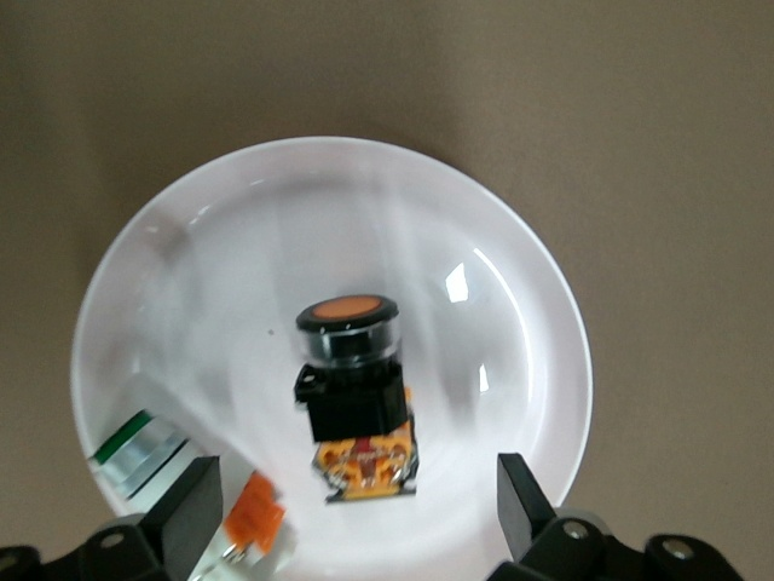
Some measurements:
fingers-to-plate at (281, 226) vertical offset, gripper frame (cm; use signs: + is down):
-8.2
fingertip-to-plate at (281, 226) lateral offset (cm; count right as positive):
-2.9
